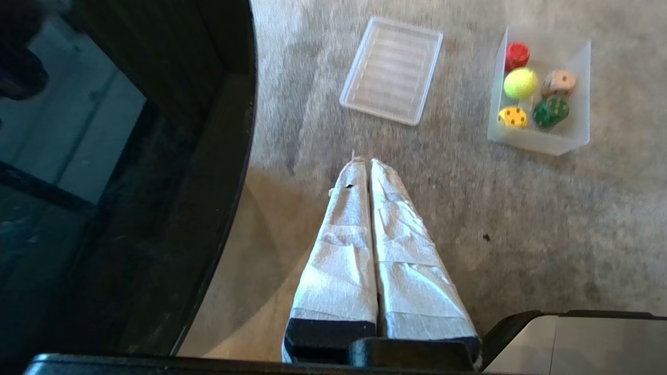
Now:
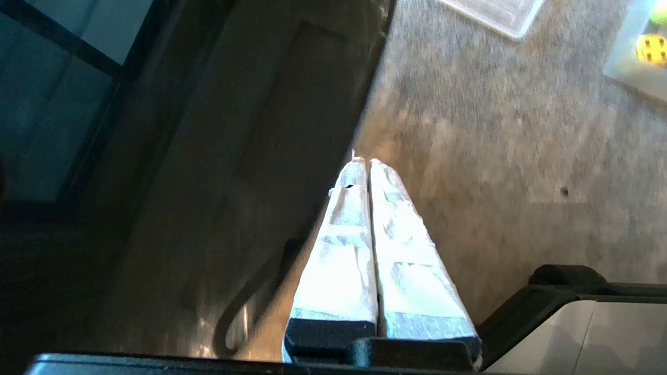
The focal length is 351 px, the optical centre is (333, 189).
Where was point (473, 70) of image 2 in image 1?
[387, 154]
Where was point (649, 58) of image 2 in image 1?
[513, 123]
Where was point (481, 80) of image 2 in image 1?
[395, 160]
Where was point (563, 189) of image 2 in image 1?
[485, 235]
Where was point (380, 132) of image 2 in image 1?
[319, 216]
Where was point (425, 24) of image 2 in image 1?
[341, 125]
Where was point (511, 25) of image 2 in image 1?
[408, 115]
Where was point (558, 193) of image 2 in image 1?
[482, 239]
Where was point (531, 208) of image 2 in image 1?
[462, 258]
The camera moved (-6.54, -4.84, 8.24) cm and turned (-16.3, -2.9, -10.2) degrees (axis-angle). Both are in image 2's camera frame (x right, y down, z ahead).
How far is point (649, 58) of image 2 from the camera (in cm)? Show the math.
Same point in image 1: (513, 123)
Lens distortion: small
Corrected for the turn = (513, 123) rotated by (16.3, 2.9, 10.2) degrees = (573, 48)
Disparity in x = 573 − 649 = -76 px
Pixels from centre = 573 − 333 = 240 px
Depth = (focal length × move right − pixels from centre × move ahead) / disparity = (351 × (-6.54) − 240 × 8.24) / (-76) = (-2295.54 − 1977.6) / (-76) = -4273.14 / (-76) = 56.2 cm
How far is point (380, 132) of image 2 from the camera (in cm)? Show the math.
Same point in image 1: (319, 216)
Lens distortion: small
Corrected for the turn = (319, 216) rotated by (16.3, 2.9, 10.2) degrees = (341, 114)
Disparity in x = 341 − 380 = -39 px
Pixels from centre = 341 − 333 = 8 px
Depth = (focal length × move right − pixels from centre × move ahead) / disparity = (351 × (-6.54) − 8 × 8.24) / (-39) = (-2295.54 − 65.92) / (-39) = -2361.46 / (-39) = 60.6 cm
